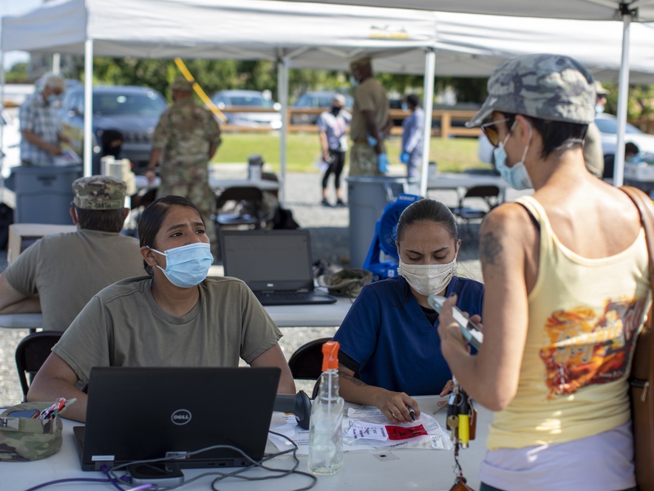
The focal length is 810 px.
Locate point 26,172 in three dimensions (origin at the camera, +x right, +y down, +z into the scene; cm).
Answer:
(-301, -73, 809)

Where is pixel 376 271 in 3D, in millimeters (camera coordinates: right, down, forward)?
(252, 134, 4105)

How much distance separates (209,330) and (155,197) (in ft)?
20.5

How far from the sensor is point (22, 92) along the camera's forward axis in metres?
24.2

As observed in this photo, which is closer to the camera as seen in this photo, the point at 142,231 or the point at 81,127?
the point at 142,231

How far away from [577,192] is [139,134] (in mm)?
12165

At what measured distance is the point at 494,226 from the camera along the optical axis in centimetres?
150

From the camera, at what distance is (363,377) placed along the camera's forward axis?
2748 millimetres

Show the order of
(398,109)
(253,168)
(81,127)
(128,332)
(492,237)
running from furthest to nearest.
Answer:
1. (398,109)
2. (81,127)
3. (253,168)
4. (128,332)
5. (492,237)

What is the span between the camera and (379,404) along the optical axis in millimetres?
2412

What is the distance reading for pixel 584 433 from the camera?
1.59 metres

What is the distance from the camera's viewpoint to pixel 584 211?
154 centimetres

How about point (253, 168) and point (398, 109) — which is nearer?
point (253, 168)

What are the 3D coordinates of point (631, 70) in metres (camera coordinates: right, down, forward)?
(3.23, -1.85, 8.53)

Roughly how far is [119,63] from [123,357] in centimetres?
2789

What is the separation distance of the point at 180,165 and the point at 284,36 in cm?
194

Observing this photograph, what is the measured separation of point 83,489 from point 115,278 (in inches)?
71.2

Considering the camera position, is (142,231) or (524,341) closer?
(524,341)

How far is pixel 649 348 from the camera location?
1607 millimetres

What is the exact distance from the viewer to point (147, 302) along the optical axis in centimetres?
259

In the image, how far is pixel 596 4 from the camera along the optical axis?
4.10m

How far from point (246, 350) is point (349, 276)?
1.57 m

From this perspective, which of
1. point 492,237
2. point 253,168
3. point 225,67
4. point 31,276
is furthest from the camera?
point 225,67
